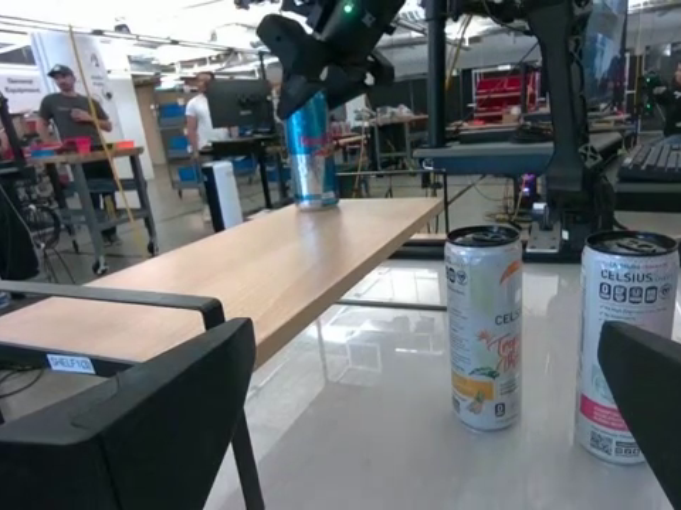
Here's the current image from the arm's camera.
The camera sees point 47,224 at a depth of 343.7 centimeters.
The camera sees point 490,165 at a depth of 90.9 centimeters.
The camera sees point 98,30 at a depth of 406.6 centimeters.
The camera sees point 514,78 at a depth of 347.8 centimeters.
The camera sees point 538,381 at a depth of 41.4 centimeters.
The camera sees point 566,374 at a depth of 41.8 centimeters.
